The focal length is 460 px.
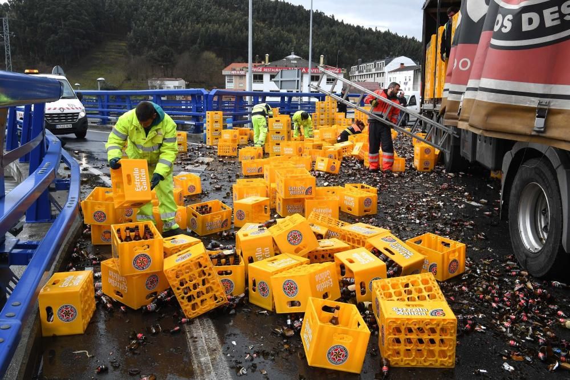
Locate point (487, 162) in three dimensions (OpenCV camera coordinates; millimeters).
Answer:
(2659, -359, 5996)

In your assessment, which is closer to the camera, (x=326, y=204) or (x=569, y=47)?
(x=569, y=47)

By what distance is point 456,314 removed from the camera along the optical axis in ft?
13.5

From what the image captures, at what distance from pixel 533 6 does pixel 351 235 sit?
2822 millimetres

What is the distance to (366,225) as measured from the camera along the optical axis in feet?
18.0

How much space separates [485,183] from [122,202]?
24.6 ft

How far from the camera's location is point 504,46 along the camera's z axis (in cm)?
418

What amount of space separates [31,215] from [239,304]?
3.54 meters

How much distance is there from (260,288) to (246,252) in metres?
0.59

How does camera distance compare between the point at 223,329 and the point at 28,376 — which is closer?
the point at 28,376

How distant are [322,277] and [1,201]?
263 centimetres

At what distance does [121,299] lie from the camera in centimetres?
425

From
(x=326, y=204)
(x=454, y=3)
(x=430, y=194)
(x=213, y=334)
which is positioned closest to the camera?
(x=213, y=334)

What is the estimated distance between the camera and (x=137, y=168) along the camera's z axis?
5250 millimetres

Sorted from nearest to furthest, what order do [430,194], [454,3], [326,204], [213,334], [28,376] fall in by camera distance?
1. [28,376]
2. [213,334]
3. [326,204]
4. [430,194]
5. [454,3]

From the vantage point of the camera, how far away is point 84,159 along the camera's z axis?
12.3 metres

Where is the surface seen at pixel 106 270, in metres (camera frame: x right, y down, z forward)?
(-1.70, 0.77, 4.34)

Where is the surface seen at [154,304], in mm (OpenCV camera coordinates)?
(-1191, 1048, 4180)

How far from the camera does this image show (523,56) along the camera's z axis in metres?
3.96

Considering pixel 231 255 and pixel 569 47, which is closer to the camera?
pixel 569 47

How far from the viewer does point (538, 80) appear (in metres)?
3.82

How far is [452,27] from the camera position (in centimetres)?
838

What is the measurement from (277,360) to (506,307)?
2249mm
